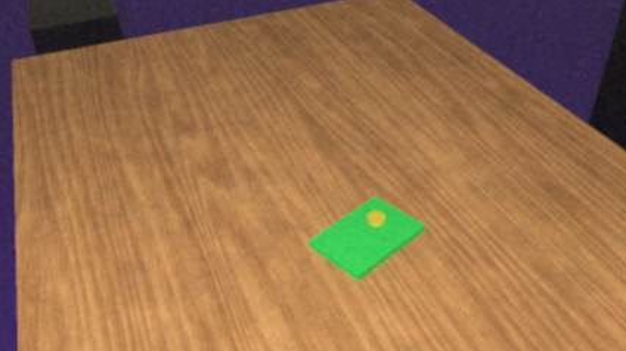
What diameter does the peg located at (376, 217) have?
approx. 3 cm
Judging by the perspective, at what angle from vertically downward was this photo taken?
approx. 53 deg
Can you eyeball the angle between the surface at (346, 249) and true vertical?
approx. 90 deg
